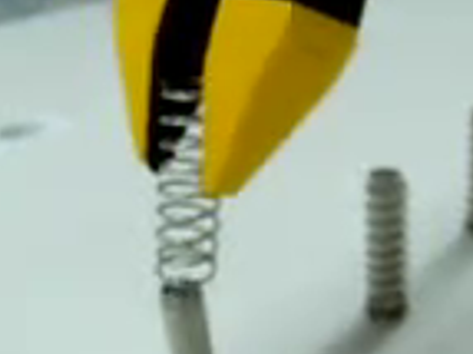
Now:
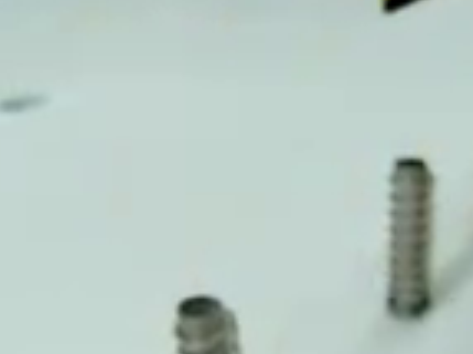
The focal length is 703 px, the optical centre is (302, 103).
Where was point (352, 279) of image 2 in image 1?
[333, 287]
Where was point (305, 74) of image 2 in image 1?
hidden
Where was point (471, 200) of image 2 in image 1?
[449, 212]
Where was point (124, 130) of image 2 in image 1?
[117, 155]
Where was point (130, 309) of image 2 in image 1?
[121, 317]
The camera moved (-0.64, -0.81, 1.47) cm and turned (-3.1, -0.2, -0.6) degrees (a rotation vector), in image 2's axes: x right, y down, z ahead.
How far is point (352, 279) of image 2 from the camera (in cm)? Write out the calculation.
In image 1: (333, 287)
Lens distortion: too large to triangulate
Depth by eye: about 26.6 cm
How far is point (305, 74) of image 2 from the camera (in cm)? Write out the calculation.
In image 1: hidden, so can't triangulate
Depth by eye: about 51.4 cm
